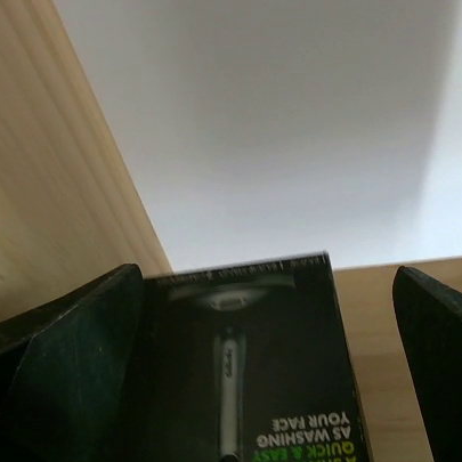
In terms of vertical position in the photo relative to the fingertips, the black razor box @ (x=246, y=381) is further down.
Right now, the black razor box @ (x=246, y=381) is 0.056 meters from the gripper tips.
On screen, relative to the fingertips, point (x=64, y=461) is lower.
